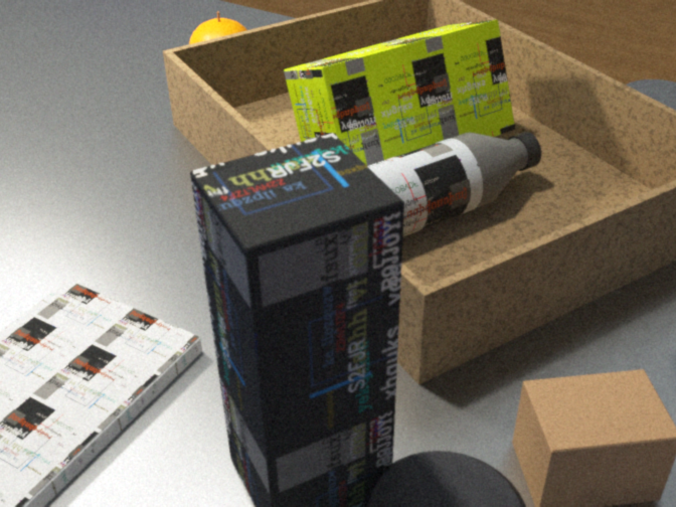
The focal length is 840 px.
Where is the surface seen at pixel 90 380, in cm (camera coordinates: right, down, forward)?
(-15.4, 7.9, 52.3)

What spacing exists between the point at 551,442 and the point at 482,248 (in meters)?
0.234

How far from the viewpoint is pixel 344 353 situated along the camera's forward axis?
38.2 cm

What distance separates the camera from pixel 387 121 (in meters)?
0.666

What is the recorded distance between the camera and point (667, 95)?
0.766 meters

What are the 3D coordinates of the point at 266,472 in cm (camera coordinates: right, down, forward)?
(-3.5, 10.7, 40.9)

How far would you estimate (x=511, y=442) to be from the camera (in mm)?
496

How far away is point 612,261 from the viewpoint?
58.1 cm

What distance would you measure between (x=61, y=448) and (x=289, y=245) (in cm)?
23.5

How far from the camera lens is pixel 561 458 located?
0.428 metres

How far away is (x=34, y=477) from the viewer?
46.5cm

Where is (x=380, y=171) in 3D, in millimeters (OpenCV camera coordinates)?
(32, -60, 618)

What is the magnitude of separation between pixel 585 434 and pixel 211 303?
203mm

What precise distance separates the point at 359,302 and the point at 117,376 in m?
0.222

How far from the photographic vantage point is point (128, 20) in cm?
100.6

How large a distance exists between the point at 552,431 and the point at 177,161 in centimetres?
44.3

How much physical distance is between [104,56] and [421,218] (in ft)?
1.572

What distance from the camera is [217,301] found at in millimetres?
394
